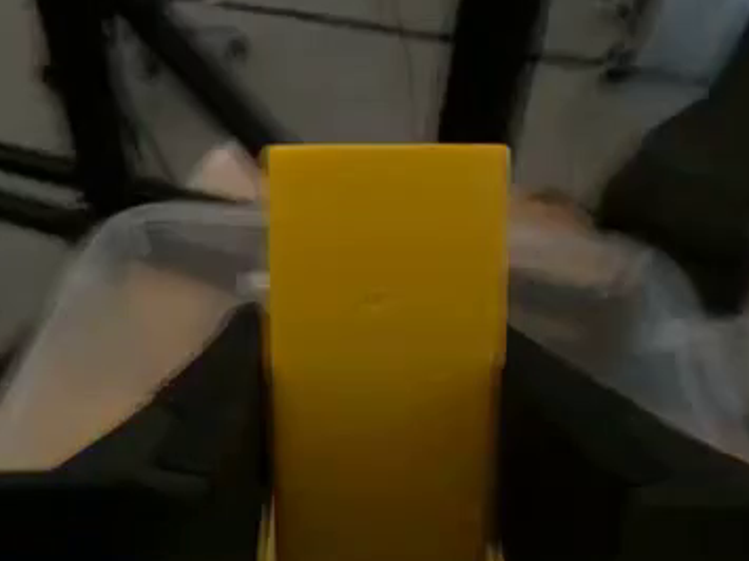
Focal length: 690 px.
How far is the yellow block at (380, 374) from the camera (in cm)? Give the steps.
Physical size ≈ 3.0 cm
Endpoints: (266, 374), (501, 374)
Apparent size = 501 - 266 = 235 px
Depth = focal length × physical size / apparent size = 690 × 3.0 / 235 = 8.8 cm
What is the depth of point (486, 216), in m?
0.086
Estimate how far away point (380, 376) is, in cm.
8.7
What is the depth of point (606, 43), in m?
2.331
